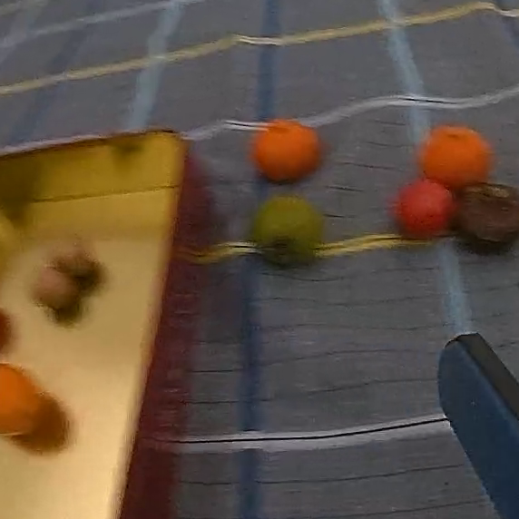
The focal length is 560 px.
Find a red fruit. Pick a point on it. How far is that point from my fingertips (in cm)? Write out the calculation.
Where the fingertips would meet: pixel (213, 326), depth ≈ 13.1 cm
Red fruit: pixel (426, 205), depth ≈ 26.7 cm
Forward = object depth - fingertip depth = 26.7 - 13.1 = 13.6 cm
Right of the fingertips ≈ 10.7 cm
Down from the fingertips ≈ -2.3 cm
Total distance = √(forward² + right² + down²) = √(13.6² + 10.7² + (-2.3)²) = 17.5 cm
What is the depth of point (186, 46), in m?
0.483
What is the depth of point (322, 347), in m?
0.254
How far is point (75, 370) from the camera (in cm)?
28.2
